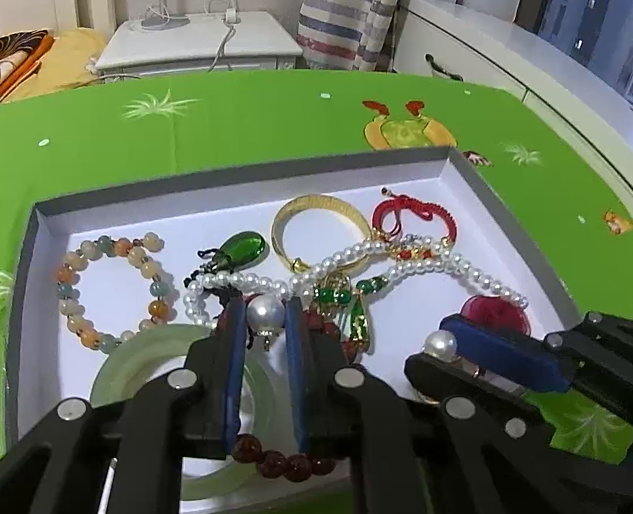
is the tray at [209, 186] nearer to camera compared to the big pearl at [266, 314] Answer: No.
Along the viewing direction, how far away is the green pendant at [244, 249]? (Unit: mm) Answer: 194
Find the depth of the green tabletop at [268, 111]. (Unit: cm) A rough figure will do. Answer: 31
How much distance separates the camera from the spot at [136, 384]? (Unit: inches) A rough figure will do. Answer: 6
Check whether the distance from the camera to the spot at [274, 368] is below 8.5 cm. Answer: No.
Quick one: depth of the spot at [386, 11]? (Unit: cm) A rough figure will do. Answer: 66
